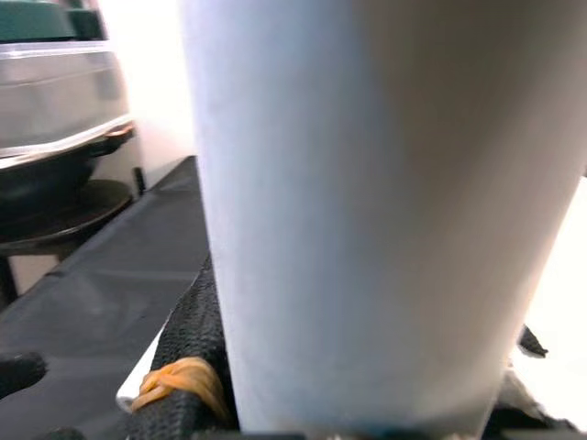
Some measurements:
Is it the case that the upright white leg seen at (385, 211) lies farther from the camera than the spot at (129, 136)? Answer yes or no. No
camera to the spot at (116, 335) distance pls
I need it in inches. Roughly 12.4 inches
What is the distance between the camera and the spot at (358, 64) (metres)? Roughly 0.039 metres
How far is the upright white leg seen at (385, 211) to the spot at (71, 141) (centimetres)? Roughly 66.1 centimetres
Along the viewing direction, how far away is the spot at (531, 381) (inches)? Roughly 2.5 inches
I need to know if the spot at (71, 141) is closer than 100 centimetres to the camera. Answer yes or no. Yes
